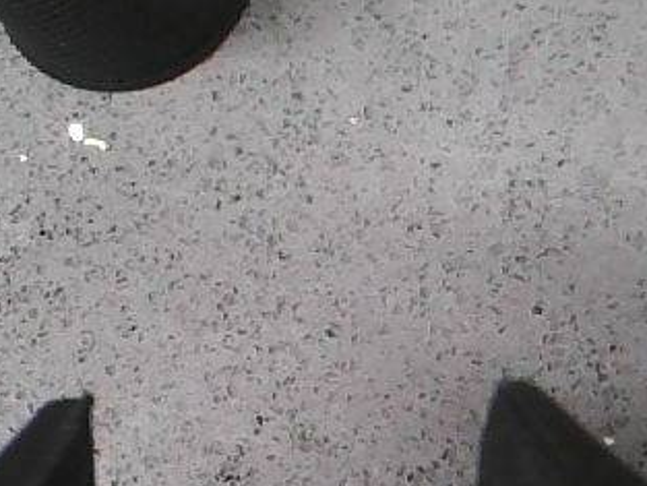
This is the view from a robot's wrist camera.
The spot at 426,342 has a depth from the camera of 275 mm.
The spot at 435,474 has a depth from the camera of 266 mm.
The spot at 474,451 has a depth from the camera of 266 mm.
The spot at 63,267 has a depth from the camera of 291 mm.
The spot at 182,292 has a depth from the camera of 285 mm.
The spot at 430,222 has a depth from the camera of 283 mm.
